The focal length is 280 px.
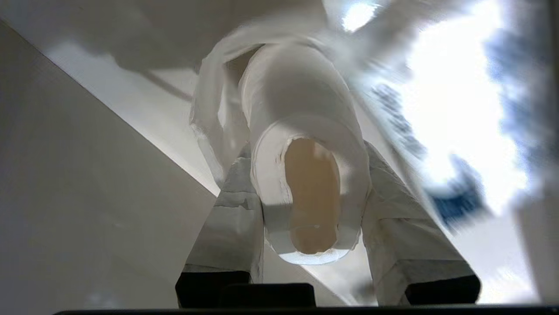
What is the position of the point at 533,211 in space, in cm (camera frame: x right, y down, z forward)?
(27.4, 5.3, 30.0)

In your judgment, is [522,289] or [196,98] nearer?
[196,98]

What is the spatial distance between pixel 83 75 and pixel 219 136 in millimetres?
107

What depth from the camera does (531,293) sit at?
0.42 meters

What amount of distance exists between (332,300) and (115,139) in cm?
33.4

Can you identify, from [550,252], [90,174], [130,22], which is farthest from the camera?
[550,252]

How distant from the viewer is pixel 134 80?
20.8cm

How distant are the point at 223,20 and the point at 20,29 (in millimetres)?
133

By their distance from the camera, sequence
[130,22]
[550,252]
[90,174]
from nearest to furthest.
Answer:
1. [130,22]
2. [90,174]
3. [550,252]

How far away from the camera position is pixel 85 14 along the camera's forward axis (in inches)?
7.10

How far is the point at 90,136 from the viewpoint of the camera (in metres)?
0.23

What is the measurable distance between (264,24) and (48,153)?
0.675 feet

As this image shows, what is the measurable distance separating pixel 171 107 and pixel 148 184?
3.23 inches

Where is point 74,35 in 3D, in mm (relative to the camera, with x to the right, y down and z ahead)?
(-137, -84, 187)

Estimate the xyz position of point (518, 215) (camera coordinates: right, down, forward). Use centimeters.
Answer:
(27.0, 6.1, 31.5)

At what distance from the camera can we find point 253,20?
187 mm

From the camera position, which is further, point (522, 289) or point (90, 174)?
point (522, 289)

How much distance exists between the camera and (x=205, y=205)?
278mm

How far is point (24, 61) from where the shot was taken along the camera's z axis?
19.2 cm

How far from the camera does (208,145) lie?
0.784ft

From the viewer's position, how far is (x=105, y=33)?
0.19 m

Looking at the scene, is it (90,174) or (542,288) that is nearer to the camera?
(90,174)

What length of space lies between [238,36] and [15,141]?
0.20 metres
